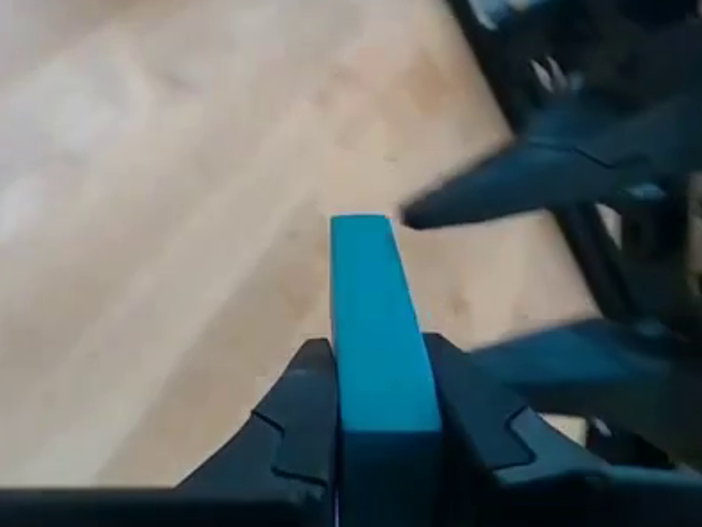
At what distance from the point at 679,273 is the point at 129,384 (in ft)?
0.710

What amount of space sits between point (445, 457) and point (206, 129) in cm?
26.8

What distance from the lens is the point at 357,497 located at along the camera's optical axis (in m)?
0.077

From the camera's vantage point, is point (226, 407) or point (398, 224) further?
point (398, 224)

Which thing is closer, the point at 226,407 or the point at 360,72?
the point at 226,407

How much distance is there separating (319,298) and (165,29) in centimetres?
17.3

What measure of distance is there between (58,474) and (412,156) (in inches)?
13.00

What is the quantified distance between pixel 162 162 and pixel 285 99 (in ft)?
0.343

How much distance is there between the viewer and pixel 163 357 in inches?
10.61

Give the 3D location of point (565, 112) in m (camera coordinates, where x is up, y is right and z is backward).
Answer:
(0.038, 0.053, -0.150)

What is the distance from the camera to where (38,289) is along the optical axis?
230mm

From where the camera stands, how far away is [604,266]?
2.262 feet

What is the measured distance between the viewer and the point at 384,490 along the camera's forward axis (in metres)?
0.077

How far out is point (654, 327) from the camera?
6.69 inches

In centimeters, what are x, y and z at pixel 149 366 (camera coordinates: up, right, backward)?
(-4.8, -9.4, -26.3)

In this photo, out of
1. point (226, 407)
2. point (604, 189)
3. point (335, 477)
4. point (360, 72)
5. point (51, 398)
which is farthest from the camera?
point (360, 72)

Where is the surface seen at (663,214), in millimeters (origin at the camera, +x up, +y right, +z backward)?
(14, 87, -169)

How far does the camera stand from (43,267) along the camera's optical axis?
0.233 meters

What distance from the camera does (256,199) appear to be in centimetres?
32.9

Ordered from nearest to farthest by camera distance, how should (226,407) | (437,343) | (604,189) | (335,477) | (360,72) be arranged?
(335,477) → (437,343) → (604,189) → (226,407) → (360,72)

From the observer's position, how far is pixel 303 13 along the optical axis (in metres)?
0.381

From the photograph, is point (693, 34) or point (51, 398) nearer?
point (693, 34)

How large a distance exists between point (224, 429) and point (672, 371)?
0.695 ft
